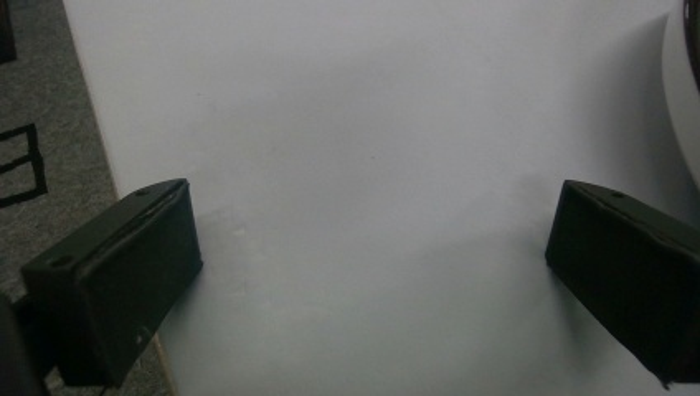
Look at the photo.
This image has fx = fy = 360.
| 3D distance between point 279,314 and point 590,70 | 13.3cm |
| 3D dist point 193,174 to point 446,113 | 8.4cm |
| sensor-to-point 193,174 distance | 11.1cm |
